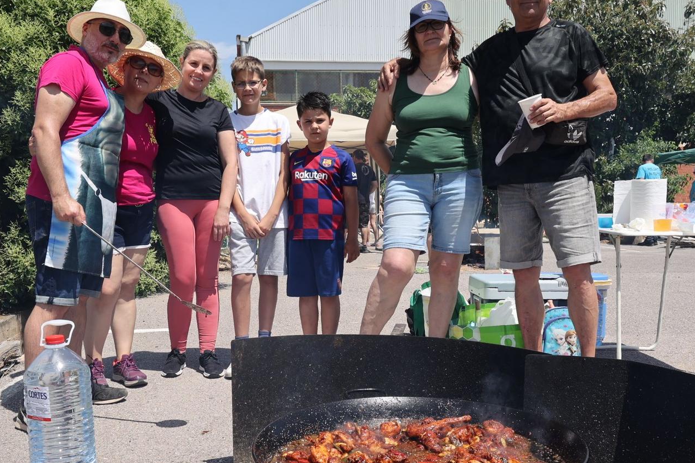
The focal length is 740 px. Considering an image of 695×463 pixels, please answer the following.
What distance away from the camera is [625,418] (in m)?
2.97

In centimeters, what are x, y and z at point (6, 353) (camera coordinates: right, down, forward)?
(-264, 94, 563)

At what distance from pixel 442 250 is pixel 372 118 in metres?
0.85

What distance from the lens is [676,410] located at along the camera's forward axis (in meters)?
2.77

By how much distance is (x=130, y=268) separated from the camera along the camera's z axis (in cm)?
471

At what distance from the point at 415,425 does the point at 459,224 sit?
1388mm

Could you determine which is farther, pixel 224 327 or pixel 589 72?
pixel 224 327

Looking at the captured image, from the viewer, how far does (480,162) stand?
168 inches

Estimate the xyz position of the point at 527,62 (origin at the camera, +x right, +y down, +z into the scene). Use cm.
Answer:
(96, -90, 399)

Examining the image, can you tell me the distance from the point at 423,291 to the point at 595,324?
4.50ft

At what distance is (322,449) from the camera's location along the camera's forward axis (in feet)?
8.69

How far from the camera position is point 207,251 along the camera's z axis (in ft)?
16.6

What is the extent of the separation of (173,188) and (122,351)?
1174 millimetres

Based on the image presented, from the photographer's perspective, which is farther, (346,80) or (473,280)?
(346,80)

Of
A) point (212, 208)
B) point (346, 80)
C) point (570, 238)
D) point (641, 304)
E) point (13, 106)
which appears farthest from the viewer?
point (346, 80)

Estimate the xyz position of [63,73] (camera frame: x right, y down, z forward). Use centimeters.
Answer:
(-149, -83, 390)

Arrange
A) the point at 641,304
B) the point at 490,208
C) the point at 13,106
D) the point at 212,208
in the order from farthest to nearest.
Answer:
1. the point at 490,208
2. the point at 641,304
3. the point at 13,106
4. the point at 212,208

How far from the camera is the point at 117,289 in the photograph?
4.59 m

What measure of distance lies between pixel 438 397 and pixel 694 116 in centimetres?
2406

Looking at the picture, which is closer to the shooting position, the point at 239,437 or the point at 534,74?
the point at 239,437

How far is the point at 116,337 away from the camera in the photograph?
16.3 feet

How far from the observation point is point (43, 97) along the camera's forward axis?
12.5 ft

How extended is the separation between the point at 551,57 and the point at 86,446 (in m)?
3.06
